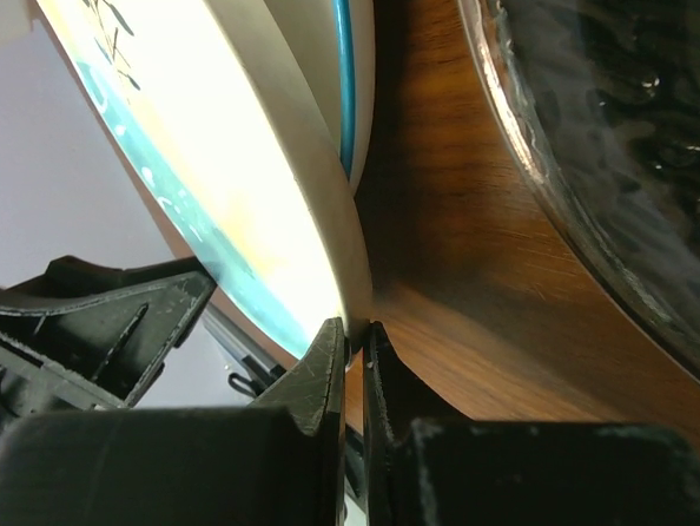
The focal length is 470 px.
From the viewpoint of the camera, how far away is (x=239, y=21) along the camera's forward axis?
0.09 m

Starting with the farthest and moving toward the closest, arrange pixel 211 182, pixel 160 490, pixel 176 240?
pixel 176 240 > pixel 211 182 > pixel 160 490

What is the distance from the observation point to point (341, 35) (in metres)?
0.09

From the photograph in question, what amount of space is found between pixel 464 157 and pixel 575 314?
45 mm

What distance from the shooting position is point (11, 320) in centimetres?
24.6

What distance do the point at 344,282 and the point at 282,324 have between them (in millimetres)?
96

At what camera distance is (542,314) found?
0.12 metres

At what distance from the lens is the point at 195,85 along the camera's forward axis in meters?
0.15

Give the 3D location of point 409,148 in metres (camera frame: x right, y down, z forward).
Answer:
(0.016, -0.031, 0.124)

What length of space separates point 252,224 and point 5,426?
215mm

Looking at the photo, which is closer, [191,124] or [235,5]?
[235,5]

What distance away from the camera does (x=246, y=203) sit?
0.18 metres

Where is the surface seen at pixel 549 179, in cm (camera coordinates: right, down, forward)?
(2.7, -1.1, 6.3)

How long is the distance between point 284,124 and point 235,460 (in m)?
0.08

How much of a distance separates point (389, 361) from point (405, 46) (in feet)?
0.24

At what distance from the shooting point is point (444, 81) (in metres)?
0.10

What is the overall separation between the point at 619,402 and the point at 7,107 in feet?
2.01

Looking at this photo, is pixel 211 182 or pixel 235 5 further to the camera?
pixel 211 182

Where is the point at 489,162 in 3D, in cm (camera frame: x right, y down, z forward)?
(3.2, -2.3, 10.5)

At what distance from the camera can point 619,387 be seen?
108 millimetres

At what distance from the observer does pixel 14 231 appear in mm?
532

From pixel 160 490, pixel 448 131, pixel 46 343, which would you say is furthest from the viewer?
pixel 46 343

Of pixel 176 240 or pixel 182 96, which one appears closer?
pixel 182 96
